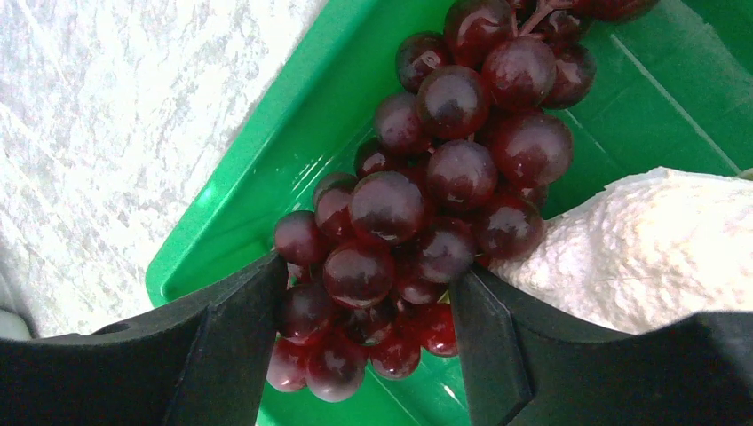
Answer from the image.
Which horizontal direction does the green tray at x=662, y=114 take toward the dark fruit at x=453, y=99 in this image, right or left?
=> left
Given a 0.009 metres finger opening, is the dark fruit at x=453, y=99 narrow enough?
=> no
